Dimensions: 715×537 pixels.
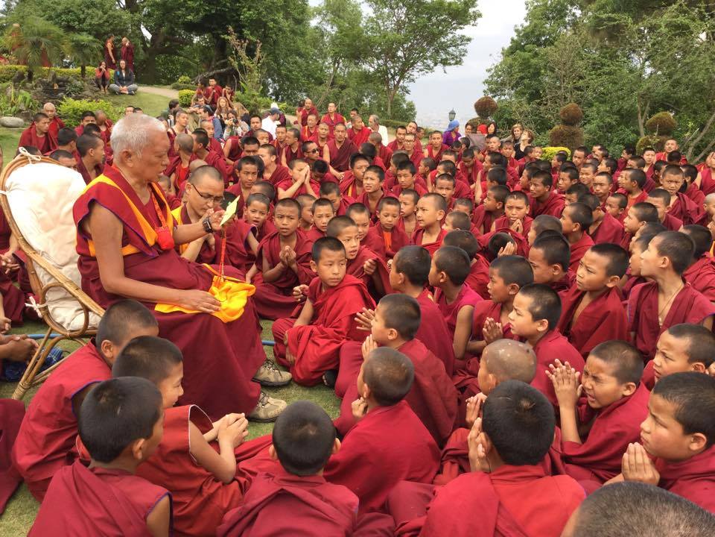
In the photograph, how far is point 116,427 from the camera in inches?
82.4

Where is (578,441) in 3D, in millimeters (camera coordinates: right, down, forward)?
(1241, 969, 3045)

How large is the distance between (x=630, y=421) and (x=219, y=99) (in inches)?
653

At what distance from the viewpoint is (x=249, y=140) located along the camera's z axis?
350 inches

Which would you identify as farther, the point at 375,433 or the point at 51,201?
the point at 51,201

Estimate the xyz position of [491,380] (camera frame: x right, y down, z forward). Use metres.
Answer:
(0.73, 0.60, 2.94)

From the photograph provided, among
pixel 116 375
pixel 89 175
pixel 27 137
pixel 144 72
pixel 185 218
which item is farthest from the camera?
pixel 144 72

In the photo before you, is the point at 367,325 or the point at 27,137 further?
the point at 27,137

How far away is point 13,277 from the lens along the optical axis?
5758 millimetres

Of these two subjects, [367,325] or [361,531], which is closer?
[361,531]

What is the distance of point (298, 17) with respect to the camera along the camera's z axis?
1190 inches

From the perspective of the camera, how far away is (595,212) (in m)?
6.30

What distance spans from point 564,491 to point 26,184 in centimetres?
368

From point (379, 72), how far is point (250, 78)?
32.3 ft

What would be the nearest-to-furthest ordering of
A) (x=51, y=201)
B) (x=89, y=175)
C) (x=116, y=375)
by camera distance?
(x=116, y=375) < (x=51, y=201) < (x=89, y=175)

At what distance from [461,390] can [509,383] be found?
5.46 ft

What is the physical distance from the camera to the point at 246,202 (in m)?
6.21

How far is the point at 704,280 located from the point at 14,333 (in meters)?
6.09

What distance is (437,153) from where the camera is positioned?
1176 cm

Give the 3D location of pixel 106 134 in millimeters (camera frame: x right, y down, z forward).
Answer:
(-5179, -2763, 11195)

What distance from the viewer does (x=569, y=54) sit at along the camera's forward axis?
20.3 metres

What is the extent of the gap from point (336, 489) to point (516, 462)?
75 centimetres

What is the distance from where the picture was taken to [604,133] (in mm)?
19469
